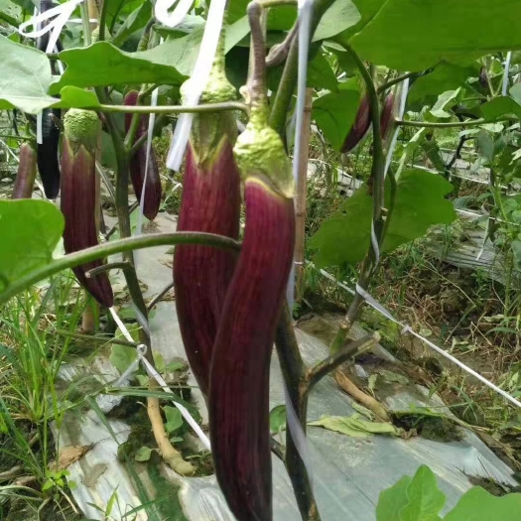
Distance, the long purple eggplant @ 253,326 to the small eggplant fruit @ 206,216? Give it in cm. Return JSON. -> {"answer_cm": 9.6}
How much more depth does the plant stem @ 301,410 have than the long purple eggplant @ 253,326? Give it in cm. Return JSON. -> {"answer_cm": 18.4}
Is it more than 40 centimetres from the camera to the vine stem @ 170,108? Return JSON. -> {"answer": true}
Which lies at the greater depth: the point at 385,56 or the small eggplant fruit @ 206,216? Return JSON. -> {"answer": "point at 385,56"}
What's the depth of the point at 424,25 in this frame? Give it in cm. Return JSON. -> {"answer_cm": 66.6}
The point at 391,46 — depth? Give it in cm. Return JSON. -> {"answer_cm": 69.3}
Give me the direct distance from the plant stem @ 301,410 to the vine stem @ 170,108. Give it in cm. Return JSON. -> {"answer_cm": 28.9}
